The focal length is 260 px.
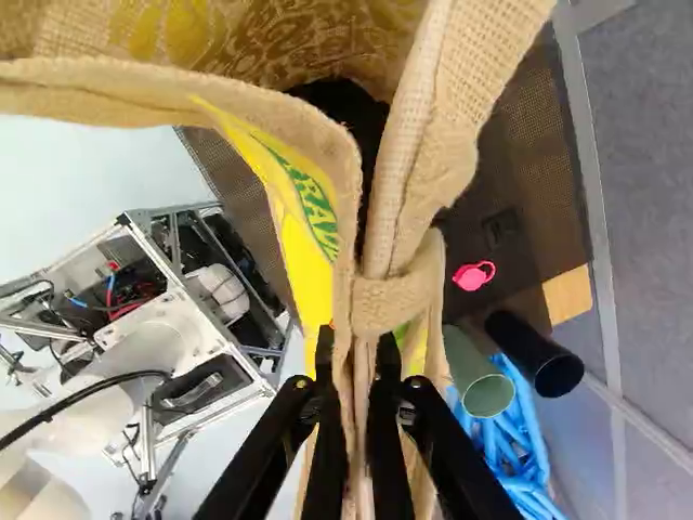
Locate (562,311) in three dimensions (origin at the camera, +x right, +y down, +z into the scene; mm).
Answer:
(471, 93, 586)

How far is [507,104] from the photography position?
17.24 inches

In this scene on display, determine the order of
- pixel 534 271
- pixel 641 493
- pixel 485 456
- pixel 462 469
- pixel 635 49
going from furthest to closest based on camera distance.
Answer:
1. pixel 485 456
2. pixel 641 493
3. pixel 534 271
4. pixel 635 49
5. pixel 462 469

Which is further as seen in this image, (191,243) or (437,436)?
(191,243)

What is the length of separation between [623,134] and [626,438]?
0.84 meters

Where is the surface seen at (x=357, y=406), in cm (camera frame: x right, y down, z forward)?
(0.0, 6.1, 11.6)

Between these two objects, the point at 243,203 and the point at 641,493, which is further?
the point at 641,493

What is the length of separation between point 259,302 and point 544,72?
3.168ft

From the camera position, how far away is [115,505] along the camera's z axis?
150.4 cm

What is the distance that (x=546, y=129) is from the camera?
0.46 m

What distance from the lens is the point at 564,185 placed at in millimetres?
498

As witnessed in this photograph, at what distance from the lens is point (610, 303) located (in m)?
0.57

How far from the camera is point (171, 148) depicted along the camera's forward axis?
0.97 metres

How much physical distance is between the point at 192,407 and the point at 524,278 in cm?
93.7

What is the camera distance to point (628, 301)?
53.4 centimetres

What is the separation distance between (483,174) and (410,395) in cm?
47.8

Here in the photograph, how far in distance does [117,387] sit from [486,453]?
1667mm

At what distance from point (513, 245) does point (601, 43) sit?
0.36 meters

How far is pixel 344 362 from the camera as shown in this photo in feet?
0.40

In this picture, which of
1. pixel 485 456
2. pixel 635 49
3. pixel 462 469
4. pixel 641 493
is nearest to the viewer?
pixel 462 469

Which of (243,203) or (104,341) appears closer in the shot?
(243,203)

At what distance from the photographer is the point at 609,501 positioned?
907mm

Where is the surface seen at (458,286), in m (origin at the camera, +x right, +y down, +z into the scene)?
(0.217, 0.033, 0.550)
